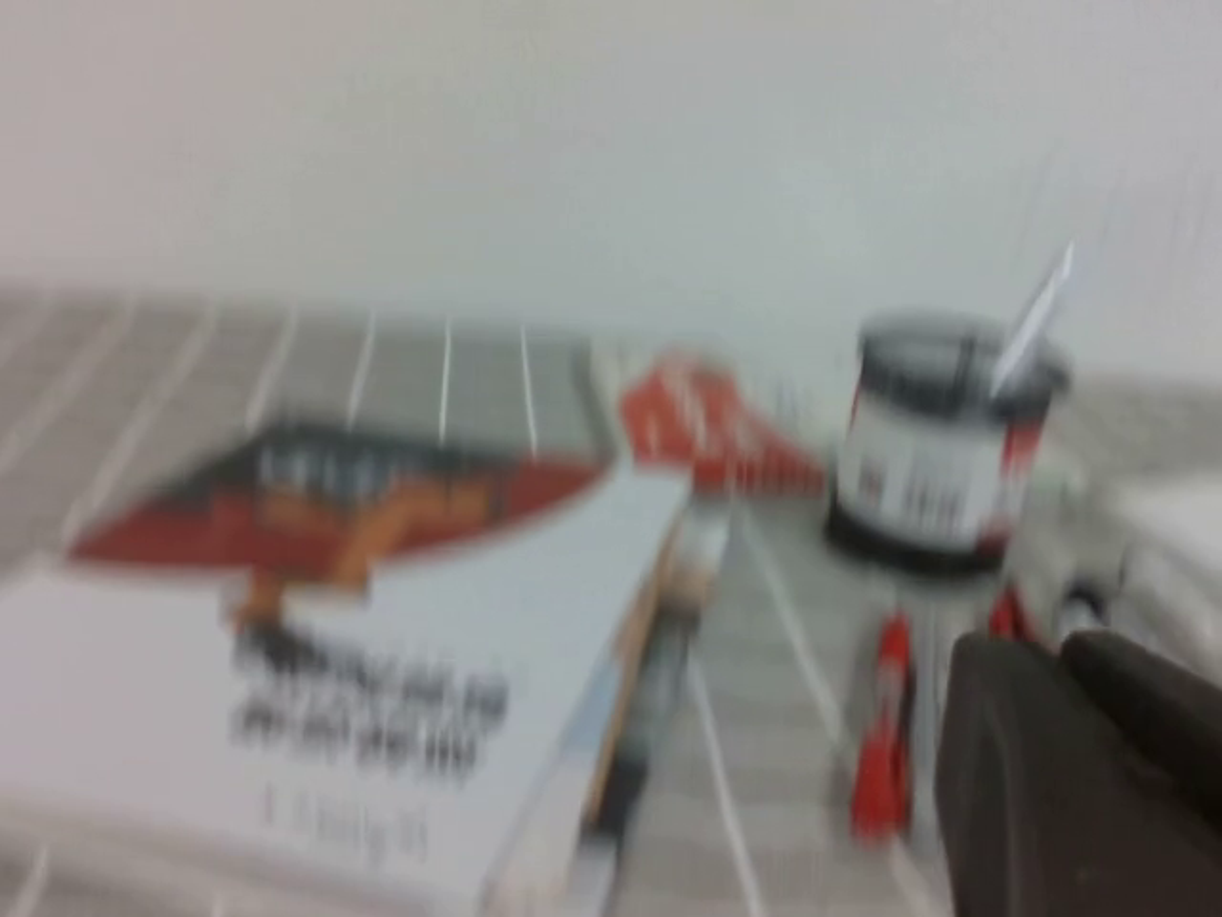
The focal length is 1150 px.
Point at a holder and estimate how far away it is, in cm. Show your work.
Pixel: (934, 459)
Edges: (851, 422), (1032, 470)
Apparent size = sqrt((1032 - 851)^2 + (470 - 422)^2) = 187 px
Real size: about 7.9 cm
Depth = focal length * real size / apparent size = 1150 * 7.9 / 187 = 48.6 cm
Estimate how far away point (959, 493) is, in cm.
49.2
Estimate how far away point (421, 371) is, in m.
0.694
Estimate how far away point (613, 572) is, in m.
0.455
